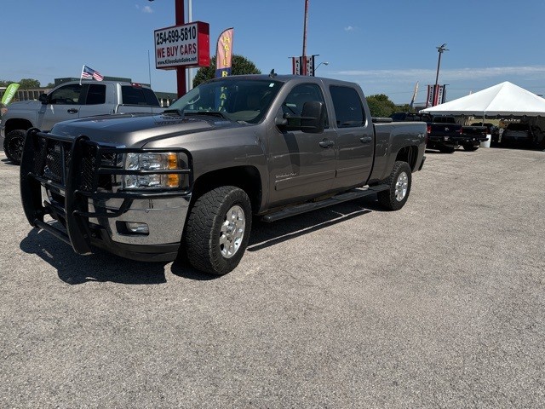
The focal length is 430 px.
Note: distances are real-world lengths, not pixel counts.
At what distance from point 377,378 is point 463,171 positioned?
38.4 feet

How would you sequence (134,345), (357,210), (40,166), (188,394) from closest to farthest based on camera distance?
1. (188,394)
2. (134,345)
3. (40,166)
4. (357,210)

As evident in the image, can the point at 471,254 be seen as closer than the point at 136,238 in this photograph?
No

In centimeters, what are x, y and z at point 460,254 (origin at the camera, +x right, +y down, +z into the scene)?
(218, 58, 496)

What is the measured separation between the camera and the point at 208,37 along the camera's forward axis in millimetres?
12531

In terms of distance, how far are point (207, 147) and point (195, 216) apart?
585 mm

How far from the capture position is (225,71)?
14.1 metres

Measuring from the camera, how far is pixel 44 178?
12.7 ft

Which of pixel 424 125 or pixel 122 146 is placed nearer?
pixel 122 146

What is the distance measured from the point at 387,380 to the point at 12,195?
6.35 metres

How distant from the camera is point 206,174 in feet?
12.4

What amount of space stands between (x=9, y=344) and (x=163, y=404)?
46.9 inches

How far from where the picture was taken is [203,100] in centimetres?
496

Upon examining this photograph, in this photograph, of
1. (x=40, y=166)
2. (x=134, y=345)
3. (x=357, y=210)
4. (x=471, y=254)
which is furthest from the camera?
(x=357, y=210)

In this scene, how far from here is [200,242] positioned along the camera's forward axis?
3637mm

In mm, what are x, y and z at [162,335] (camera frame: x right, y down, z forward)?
(-753, 893, 2926)

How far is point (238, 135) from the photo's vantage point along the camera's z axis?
12.8ft

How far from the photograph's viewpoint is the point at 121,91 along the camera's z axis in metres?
9.38

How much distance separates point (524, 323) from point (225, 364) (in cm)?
237

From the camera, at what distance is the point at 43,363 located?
2.55 metres

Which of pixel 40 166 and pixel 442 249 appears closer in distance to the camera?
pixel 40 166

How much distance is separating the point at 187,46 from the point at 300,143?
31.3 ft

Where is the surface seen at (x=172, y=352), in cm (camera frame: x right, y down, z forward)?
(-64, 94, 274)
